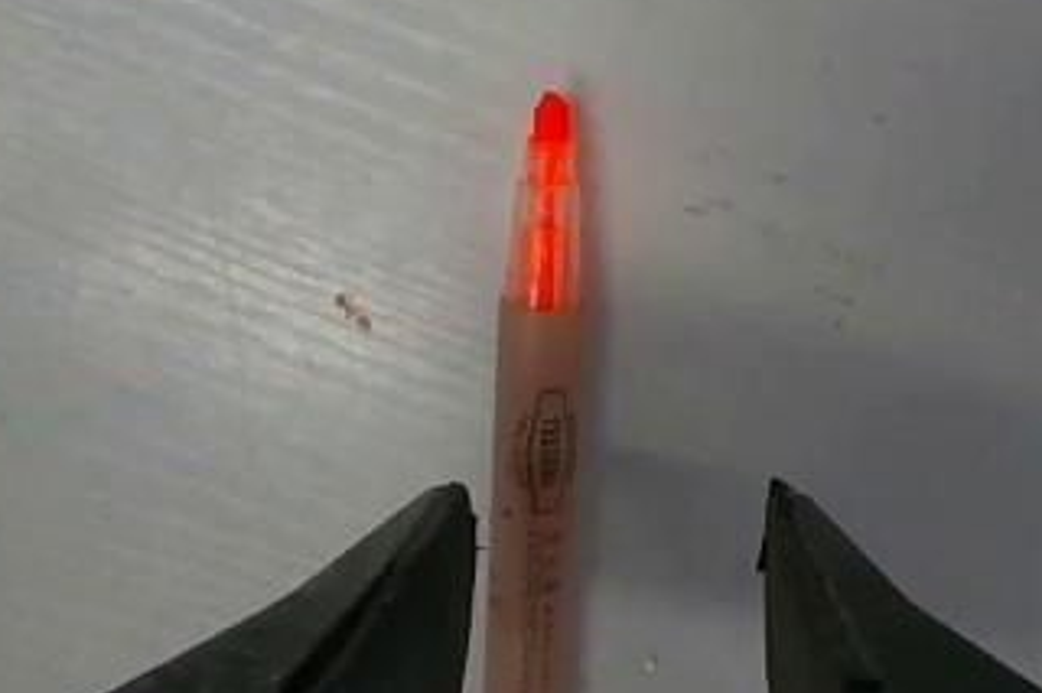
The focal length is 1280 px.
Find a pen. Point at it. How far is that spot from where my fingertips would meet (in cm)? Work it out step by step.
Where the fingertips would meet: pixel (611, 520), depth ≈ 14.9 cm
Pen: pixel (542, 300), depth ≈ 16.3 cm
Ahead = object depth - fingertip depth = 16.3 - 14.9 = 1.4 cm
Right of the fingertips ≈ -0.9 cm
Down from the fingertips ≈ -2.6 cm
Distance = √(ahead² + right² + down²) = √(1.4² + (-0.9)² + (-2.6)²) = 3.1 cm
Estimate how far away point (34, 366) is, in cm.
17.2
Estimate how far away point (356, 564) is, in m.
0.119
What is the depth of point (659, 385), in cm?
17.0
